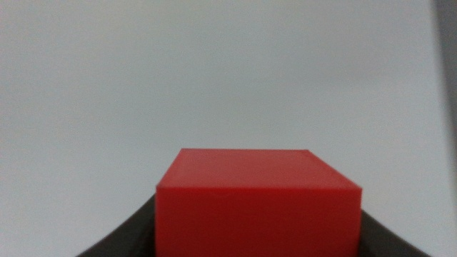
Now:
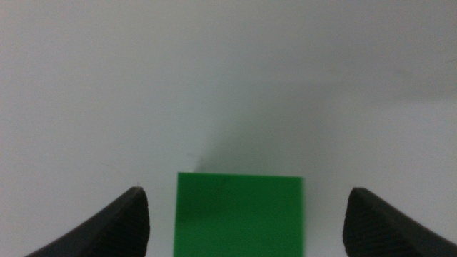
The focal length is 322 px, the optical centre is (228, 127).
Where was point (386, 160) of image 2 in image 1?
[34, 73]
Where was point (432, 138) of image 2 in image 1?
[75, 52]
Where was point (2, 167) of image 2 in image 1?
out of view
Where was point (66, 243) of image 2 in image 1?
on the gripper
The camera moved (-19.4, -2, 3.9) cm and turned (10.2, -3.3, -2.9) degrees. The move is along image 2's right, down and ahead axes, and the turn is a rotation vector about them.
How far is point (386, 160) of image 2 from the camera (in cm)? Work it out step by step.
Same point in image 1: (34, 73)
Lens distortion: small
Corrected for the turn = (34, 73) rotated by (-10.2, 3.3, 2.9) degrees = (63, 123)
Shift in x = 63 − 386 = -323 px
Pixels from centre = 63 − 228 = -165 px
Depth = (focal length × move right − pixels from centre × move ahead) / shift = (322 × (-19.4) − (-165) × 3.9) / (-323) = (-6246.8 − (-643.5)) / (-323) = -5603.3 / (-323) = 17.3 cm
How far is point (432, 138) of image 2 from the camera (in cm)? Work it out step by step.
Same point in image 1: (75, 52)
Lens distortion: small
Corrected for the turn = (75, 52) rotated by (-10.2, 3.3, 2.9) degrees = (103, 105)
Shift in x = 103 − 432 = -329 px
Pixels from centre = 103 − 228 = -125 px
Depth = (focal length × move right − pixels from centre × move ahead) / shift = (322 × (-19.4) − (-125) × 3.9) / (-329) = (-6246.8 − (-487.5)) / (-329) = -5759.3 / (-329) = 17.5 cm
